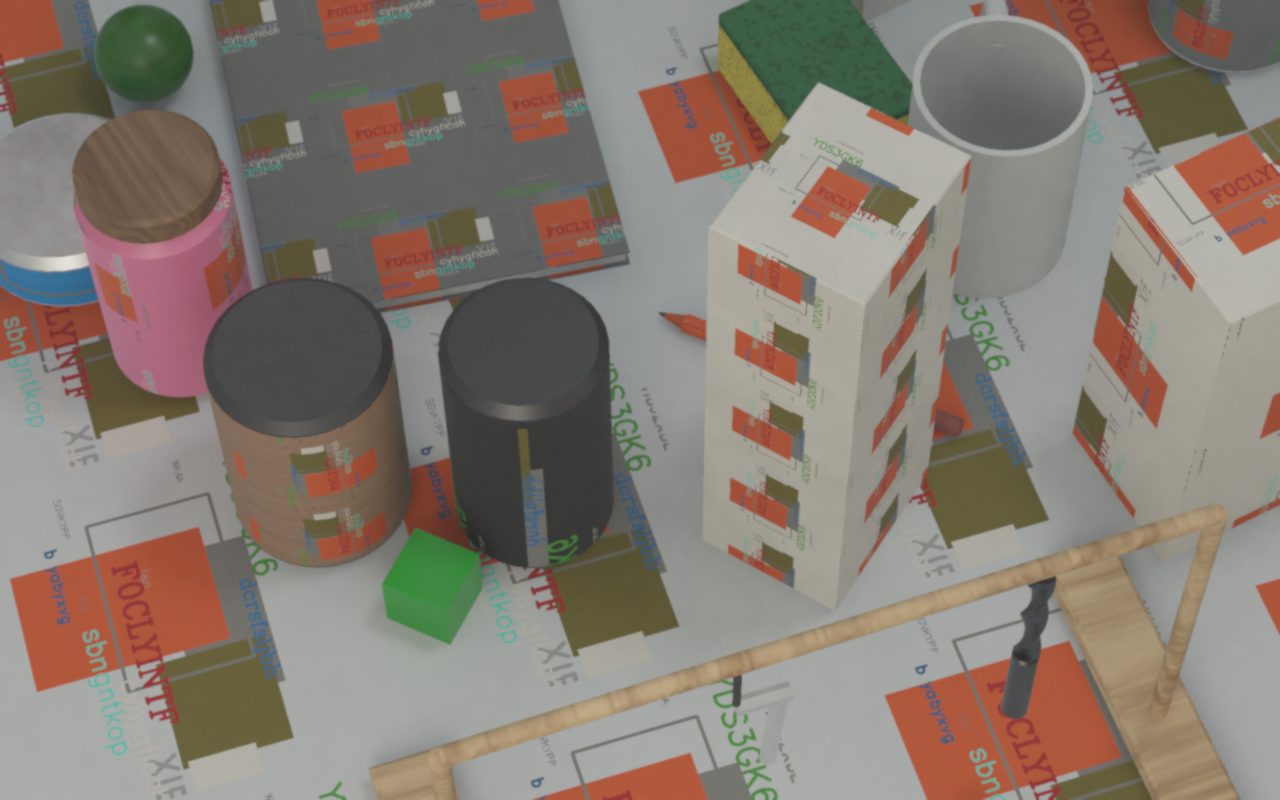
- the block seen at x=432, y=586 z distance from camera: 1.2 m
- sensor-to-can seen at x=309, y=420 distance: 1.2 m
- distance between the block seen at x=432, y=586 and the box seen at x=827, y=340: 0.2 m
- depth order the point at x=62, y=530 vs the hex key seen at x=775, y=717 - farther: The point at x=62, y=530
- the box seen at x=827, y=340 depth value: 1.1 m
